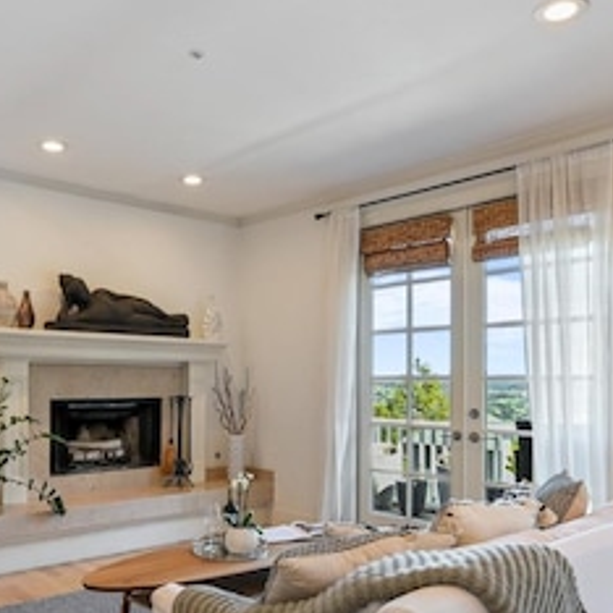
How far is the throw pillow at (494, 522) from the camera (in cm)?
199.9
